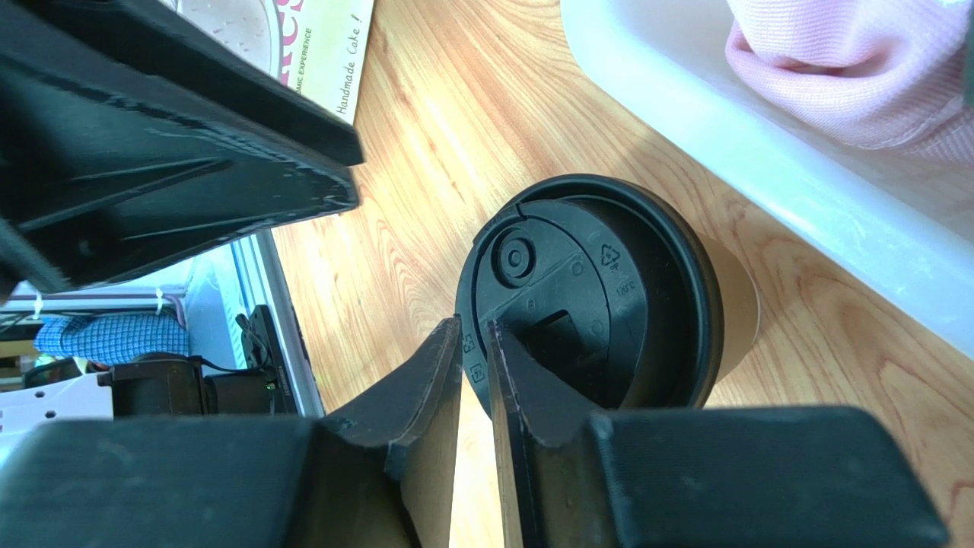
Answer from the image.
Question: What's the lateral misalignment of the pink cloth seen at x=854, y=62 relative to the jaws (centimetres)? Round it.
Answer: Approximately 7 cm to the right.

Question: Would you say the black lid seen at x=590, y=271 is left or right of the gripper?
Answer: Hmm, right.

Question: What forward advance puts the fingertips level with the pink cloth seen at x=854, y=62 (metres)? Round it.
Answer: Looks like 0.01 m.

